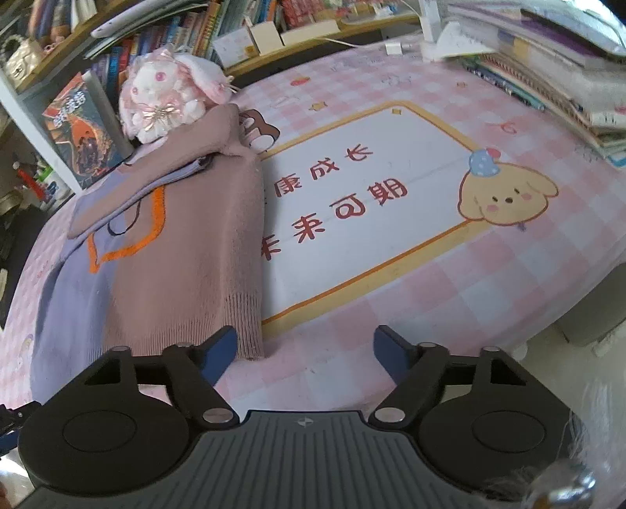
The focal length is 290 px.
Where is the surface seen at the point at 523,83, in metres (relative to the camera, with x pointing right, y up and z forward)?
(0.276, 0.221, 0.234)

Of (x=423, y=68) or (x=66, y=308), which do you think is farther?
(x=423, y=68)

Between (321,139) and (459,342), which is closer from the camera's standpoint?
(459,342)

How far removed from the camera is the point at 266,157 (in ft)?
1.010

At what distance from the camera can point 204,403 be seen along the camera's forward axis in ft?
0.199

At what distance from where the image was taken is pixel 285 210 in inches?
9.66

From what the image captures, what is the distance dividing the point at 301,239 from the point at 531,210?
0.597ft

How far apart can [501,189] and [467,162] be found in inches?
1.63

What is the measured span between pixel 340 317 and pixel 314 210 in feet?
0.320

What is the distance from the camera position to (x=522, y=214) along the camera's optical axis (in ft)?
0.554

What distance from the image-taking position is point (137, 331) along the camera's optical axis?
21.1cm

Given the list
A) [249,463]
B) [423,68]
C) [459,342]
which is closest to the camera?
[249,463]

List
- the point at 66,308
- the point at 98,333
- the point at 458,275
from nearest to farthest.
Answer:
the point at 458,275, the point at 98,333, the point at 66,308

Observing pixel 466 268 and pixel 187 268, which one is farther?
pixel 187 268

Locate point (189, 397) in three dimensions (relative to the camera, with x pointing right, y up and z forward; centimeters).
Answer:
(-2.8, -3.4, 6.3)

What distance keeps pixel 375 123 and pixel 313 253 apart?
0.175m

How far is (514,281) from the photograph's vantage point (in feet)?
0.482

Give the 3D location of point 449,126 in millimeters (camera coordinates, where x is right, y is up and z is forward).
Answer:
(149, 137, 248)

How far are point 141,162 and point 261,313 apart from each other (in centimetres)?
40.5

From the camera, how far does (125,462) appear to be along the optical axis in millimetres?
36

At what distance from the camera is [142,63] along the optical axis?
1.233ft

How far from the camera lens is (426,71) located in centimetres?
33.9

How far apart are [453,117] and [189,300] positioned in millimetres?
312
